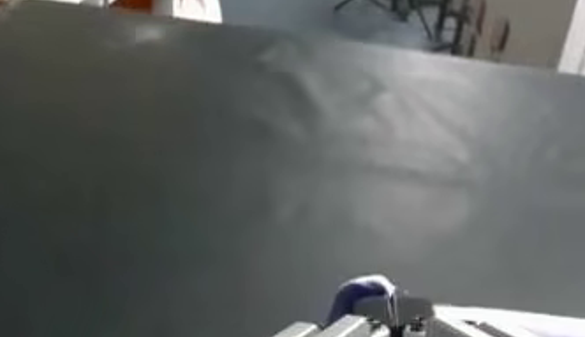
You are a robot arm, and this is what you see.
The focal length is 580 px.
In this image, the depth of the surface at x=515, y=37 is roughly 57 in.
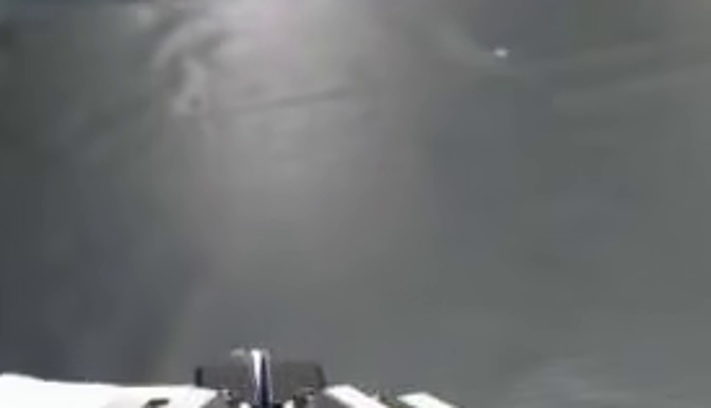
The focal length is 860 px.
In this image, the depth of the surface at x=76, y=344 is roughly 10 in.
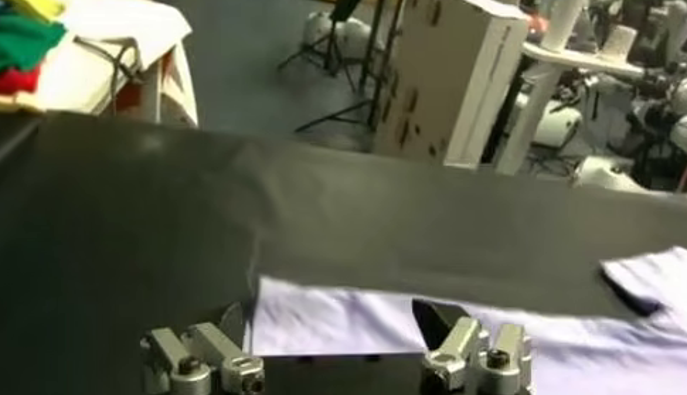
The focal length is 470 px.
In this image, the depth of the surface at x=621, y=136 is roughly 134 in.
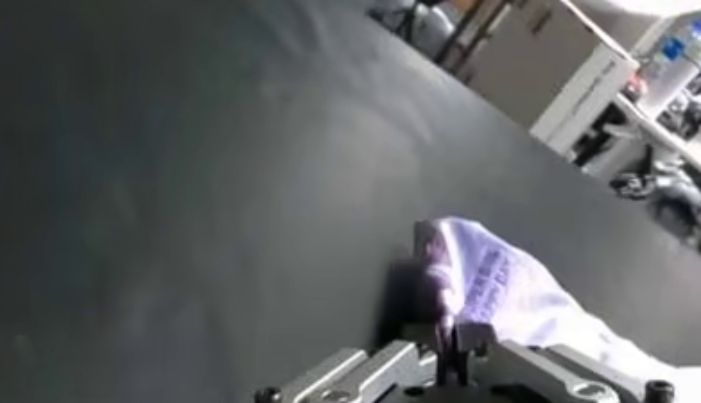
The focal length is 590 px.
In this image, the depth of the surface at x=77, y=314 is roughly 6 in.
